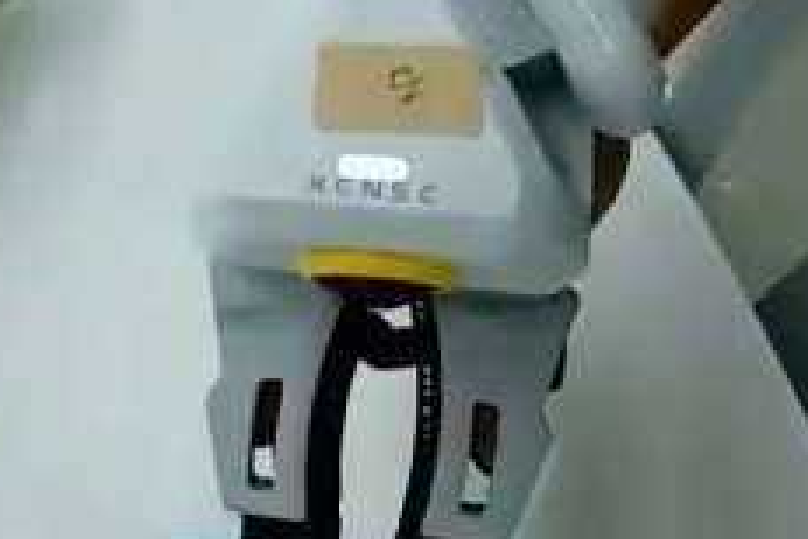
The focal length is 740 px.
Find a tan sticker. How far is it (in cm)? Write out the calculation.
Location: (376, 85)
Edges: (317, 85), (481, 90)
Size in pixels = sqrt((481 - 317)^2 + (90 - 85)^2) = 164 px
Physical size ≈ 2.5 cm
Depth = focal length * physical size / size in pixels = 740 * 2.5 / 164 = 11.3 cm
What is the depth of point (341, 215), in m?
0.108
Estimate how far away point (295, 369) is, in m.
0.173
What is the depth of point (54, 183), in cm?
45.6
